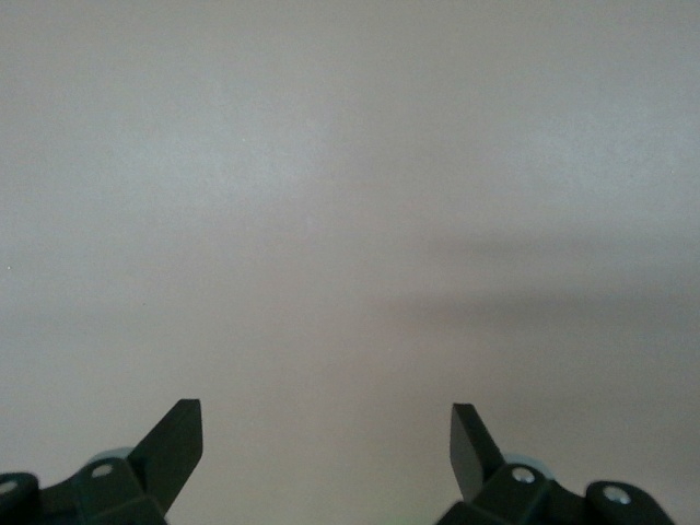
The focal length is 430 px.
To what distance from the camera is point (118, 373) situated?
0.606 m

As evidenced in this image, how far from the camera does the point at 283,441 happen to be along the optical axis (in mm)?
614

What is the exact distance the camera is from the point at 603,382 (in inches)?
23.07

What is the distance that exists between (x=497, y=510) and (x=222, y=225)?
0.533m

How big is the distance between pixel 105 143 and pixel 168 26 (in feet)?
0.566

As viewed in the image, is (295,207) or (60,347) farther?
(60,347)

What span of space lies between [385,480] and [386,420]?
95 mm

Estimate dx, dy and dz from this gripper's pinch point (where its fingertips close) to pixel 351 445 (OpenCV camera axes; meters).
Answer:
(0.008, 0.196, 0.447)

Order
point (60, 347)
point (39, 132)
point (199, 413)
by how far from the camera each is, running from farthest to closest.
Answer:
1. point (60, 347)
2. point (39, 132)
3. point (199, 413)

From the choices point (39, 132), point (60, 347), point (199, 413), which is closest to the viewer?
point (199, 413)

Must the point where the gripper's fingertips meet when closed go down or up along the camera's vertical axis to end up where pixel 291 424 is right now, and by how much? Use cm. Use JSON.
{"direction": "down", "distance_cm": 16.5}

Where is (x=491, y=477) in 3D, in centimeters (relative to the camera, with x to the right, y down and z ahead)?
(3.6, 5.5, 11.0)

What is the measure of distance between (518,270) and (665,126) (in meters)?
0.256

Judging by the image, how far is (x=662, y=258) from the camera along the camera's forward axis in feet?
1.836

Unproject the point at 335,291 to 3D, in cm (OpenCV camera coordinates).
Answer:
(-2.5, 3.3, 57.9)

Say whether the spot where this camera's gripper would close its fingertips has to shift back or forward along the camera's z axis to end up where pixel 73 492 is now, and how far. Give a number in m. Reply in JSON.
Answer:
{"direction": "back", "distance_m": 0.064}

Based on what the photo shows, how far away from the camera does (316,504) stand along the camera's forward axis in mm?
627

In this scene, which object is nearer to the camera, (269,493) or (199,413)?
(199,413)

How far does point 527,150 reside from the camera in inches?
21.46

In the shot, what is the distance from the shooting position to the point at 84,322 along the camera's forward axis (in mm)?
596

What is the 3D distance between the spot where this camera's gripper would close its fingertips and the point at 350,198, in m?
0.425

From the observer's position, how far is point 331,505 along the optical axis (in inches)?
24.64

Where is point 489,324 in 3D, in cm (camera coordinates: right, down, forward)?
(18.6, 7.8, 57.9)

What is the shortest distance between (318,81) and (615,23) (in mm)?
373

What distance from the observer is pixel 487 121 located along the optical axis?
21.32 inches

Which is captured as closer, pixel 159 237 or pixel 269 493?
pixel 159 237
